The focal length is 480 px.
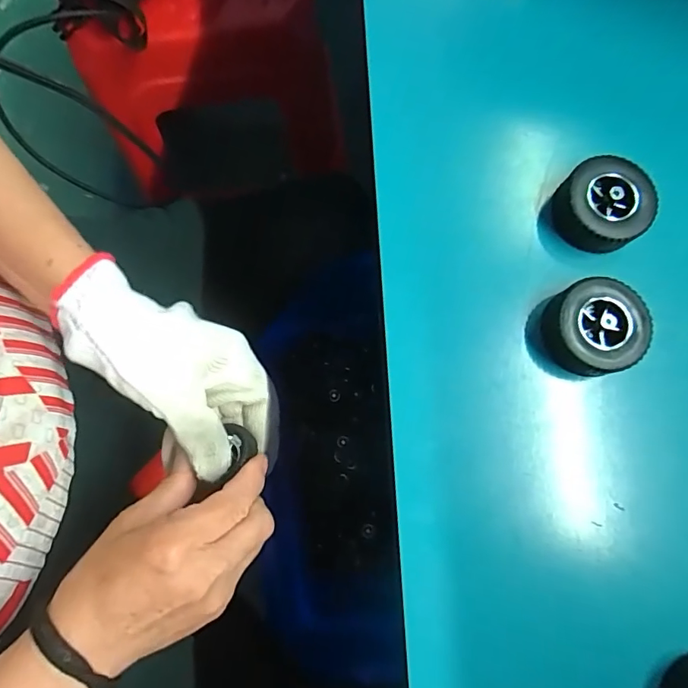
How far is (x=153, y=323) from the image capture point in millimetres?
268

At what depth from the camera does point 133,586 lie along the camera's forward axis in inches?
8.62

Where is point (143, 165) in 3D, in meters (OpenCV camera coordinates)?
(-0.265, -0.236, 0.634)

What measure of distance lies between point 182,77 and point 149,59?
0.037 m

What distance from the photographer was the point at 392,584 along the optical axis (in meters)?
0.801

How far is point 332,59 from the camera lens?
0.540 metres

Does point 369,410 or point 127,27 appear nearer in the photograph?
point 127,27

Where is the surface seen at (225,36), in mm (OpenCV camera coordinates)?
(-132, -344, 537)

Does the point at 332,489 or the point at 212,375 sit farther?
the point at 332,489

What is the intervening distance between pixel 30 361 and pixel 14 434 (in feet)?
0.145

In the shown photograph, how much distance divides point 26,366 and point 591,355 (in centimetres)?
29.1

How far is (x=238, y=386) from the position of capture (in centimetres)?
28.6

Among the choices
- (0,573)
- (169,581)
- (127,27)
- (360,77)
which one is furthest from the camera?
(360,77)

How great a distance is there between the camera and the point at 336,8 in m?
0.511

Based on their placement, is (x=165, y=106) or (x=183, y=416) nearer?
(x=183, y=416)

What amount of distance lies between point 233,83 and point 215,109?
4.1 centimetres

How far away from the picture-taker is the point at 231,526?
245mm

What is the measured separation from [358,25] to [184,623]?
0.548 m

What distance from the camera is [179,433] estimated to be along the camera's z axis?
26.6cm

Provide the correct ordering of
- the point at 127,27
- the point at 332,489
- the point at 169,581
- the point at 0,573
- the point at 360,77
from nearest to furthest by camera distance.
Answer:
1. the point at 169,581
2. the point at 0,573
3. the point at 127,27
4. the point at 360,77
5. the point at 332,489

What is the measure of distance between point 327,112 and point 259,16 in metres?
0.122

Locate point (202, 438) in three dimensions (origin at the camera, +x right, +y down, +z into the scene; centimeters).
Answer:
(-8.0, 5.3, 27.0)

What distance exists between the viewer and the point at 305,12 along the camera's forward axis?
1.678 feet
